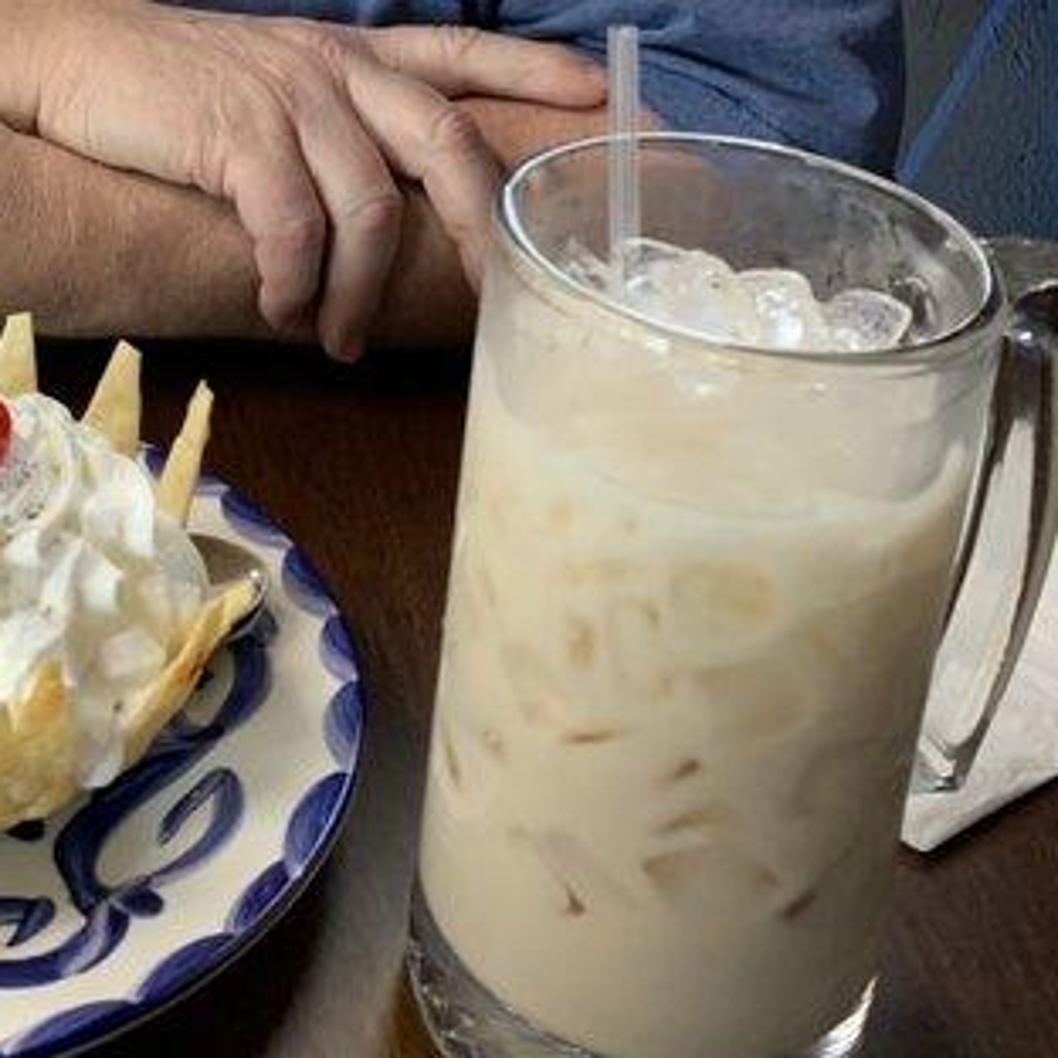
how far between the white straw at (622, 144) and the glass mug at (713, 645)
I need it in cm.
The estimated distance from the glass mug at (713, 645) to the white straw at (622, 144) is 9.6 cm.
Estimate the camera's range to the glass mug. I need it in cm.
The range from the camera to the glass mug is 50.0 cm.
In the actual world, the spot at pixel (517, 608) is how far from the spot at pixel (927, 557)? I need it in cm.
Taking depth into account, the spot at pixel (517, 608) and the spot at pixel (927, 557) are 7.0 cm apart.
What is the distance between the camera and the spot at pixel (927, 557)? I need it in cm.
The spot at pixel (927, 557) appears at a camera distance of 49.7 cm.
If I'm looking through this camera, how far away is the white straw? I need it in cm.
The white straw has a depth from the camera of 53.5 cm.
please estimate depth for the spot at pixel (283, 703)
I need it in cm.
In camera coordinates, the spot at pixel (283, 703) has a depth of 61.7 cm.
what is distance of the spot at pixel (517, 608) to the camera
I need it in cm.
Along the camera's viewing axis, the spot at pixel (517, 608) is 52.2 cm out.
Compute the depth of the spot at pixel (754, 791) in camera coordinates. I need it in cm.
The estimated depth of the spot at pixel (754, 791) from the camera is 51.2 cm.
